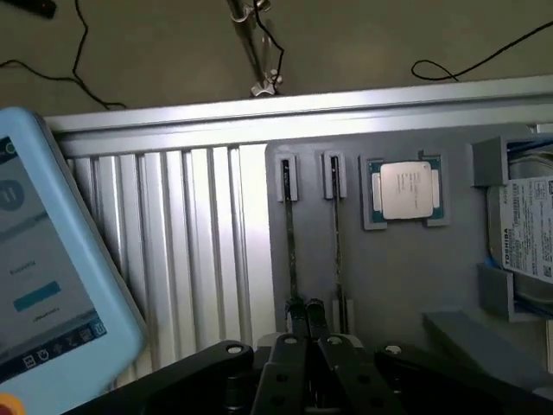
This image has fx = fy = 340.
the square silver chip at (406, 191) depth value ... 25 centimetres.
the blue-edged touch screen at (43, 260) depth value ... 25 centimetres.
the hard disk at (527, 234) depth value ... 21 centimetres.
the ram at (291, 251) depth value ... 27 centimetres.
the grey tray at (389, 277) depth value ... 27 centimetres.
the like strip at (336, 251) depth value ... 27 centimetres.
